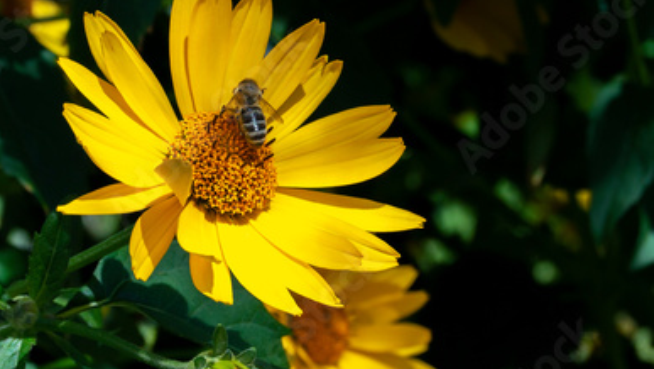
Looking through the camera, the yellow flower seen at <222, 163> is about 10.7 inches away.
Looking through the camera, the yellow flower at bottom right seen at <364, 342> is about 13.1 inches away.
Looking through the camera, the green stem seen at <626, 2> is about 13.6 inches away.
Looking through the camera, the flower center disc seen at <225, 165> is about 10.6 inches away.
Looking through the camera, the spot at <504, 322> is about 14.9 inches away.
